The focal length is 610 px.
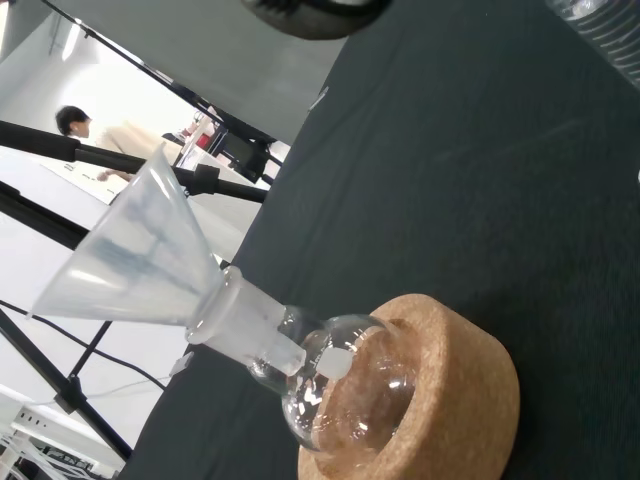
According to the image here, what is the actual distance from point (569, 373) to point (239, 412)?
256 millimetres

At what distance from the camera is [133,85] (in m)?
5.02

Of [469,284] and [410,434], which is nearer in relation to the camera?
[410,434]

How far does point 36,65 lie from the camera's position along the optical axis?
497.7cm

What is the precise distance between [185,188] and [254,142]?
256.4cm

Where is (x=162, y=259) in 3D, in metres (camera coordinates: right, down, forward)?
(-0.044, 0.005, 0.167)

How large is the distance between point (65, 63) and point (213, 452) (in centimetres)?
530.7

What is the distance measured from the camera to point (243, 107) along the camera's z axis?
1.46 m

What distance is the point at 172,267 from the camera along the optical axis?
0.17 metres

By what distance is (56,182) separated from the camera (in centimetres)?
230.6

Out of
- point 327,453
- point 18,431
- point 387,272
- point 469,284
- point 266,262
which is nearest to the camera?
point 327,453

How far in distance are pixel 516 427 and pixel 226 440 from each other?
0.794ft

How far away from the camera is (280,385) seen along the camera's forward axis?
192 millimetres

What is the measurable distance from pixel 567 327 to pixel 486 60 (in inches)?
9.23

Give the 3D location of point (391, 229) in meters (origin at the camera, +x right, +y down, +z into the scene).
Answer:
(0.040, -0.007, 0.350)

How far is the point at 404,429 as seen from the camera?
0.17 meters

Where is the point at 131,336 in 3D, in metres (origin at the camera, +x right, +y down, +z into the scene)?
(-0.626, 0.313, 2.012)

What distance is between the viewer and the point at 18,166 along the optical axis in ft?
7.51

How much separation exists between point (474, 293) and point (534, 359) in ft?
0.17

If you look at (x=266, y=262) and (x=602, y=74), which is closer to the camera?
(x=602, y=74)

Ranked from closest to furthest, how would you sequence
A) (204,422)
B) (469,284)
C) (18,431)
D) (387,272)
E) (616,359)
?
(616,359) < (469,284) < (387,272) < (204,422) < (18,431)

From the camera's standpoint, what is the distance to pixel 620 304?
17.5cm

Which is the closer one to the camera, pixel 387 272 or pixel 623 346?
pixel 623 346
